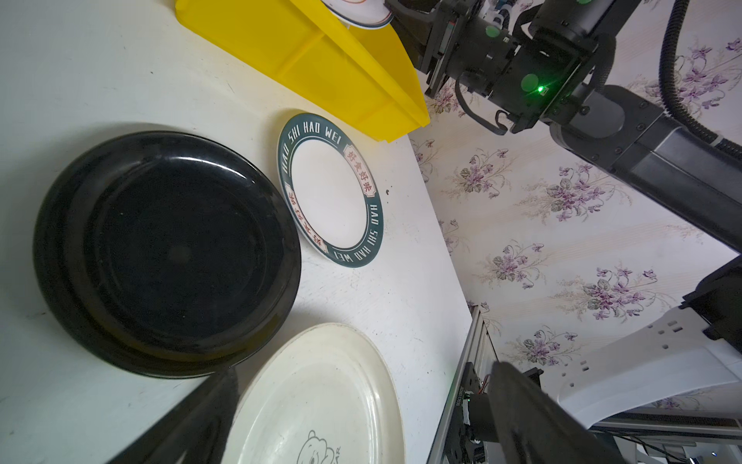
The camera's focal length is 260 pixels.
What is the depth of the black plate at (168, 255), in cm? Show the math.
Real span: about 13.8 cm
Edges: (167, 132), (167, 376)
Apparent span = 376 - 132 = 244 px
Depth = focal length * real span / apparent span = 260 * 13.8 / 244 = 14.7 cm
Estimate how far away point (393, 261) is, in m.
0.41
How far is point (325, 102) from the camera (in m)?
0.35
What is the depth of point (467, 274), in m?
0.73
